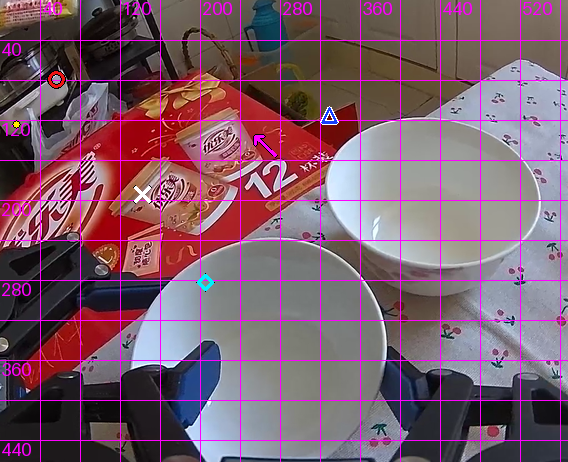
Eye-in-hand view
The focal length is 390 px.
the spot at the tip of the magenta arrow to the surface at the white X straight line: 125 millimeters
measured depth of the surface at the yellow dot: 878 millimeters
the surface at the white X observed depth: 371 millimeters
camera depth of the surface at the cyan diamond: 176 millimeters
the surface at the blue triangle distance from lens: 689 millimeters
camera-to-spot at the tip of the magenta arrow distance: 385 millimeters
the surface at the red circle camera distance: 911 millimeters
